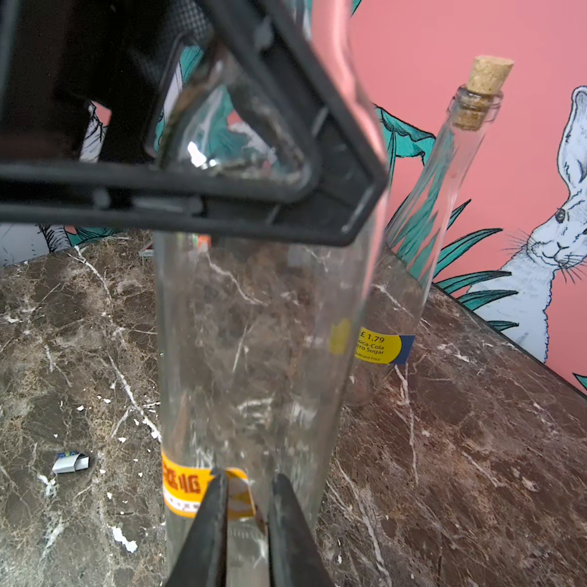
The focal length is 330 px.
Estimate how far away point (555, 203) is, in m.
0.43
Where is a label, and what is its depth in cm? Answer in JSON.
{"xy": [384, 349], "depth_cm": 32.9}
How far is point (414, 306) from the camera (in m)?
0.30
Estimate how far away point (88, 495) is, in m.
0.34
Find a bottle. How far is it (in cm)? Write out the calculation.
Location: (414, 235)
Edges: (359, 405), (481, 56)
Apparent span = √((481 − 359)² + (405 − 56)²) = 370 px
Physical span ≈ 33.6 cm
Depth = focal length × physical span / apparent span = 330 × 33.6 / 370 = 30.0 cm
